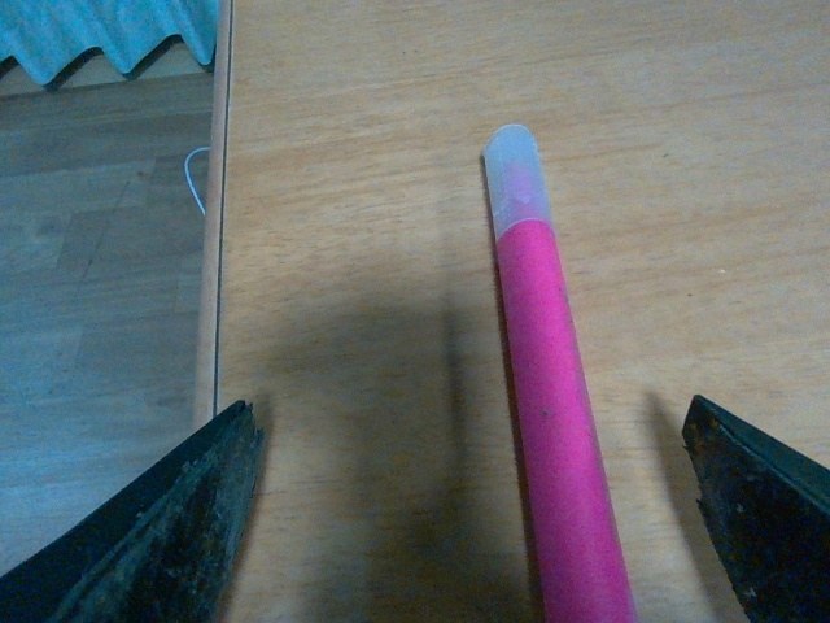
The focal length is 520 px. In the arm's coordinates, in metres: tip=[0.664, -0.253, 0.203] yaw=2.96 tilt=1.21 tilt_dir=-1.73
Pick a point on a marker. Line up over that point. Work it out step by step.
Marker: pixel (551, 415)
Where the gripper would land: (455, 463)
Gap right in the image ≈ 0.019 m
Gap up in the image ≈ 0.003 m
Image right, in the arm's axes = (cos(yaw), sin(yaw)) = (cos(2.96), sin(2.96)) = (-0.984, 0.181)
Image up, in the arm's axes = (-sin(yaw), cos(yaw)) = (-0.181, -0.984)
Move = gap right × image right + gap up × image up = 0.019 × (-0.984, 0.181) + 0.003 × (-0.181, -0.984) = (-0.019, 0.000) m
Target = tip + move = (0.664, -0.253) + (-0.019, 0.000) = (0.645, -0.253) m
Length of the move = √((-0.019)² + 0.000²) = 0.019 m
Lined up before moving (within 0.02 m)? 0.019 < 0.02, so yes
